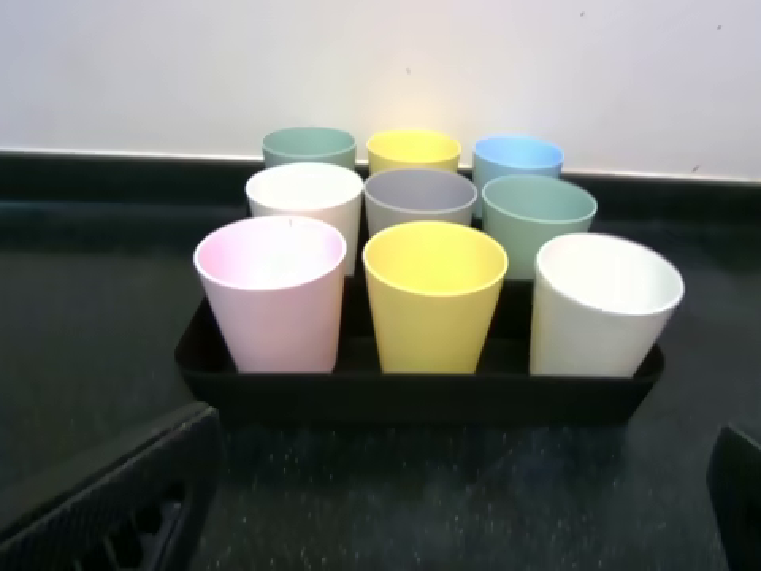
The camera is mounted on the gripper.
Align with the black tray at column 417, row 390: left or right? left
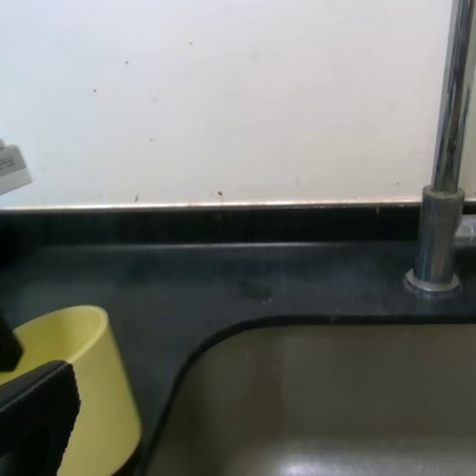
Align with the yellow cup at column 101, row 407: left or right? left
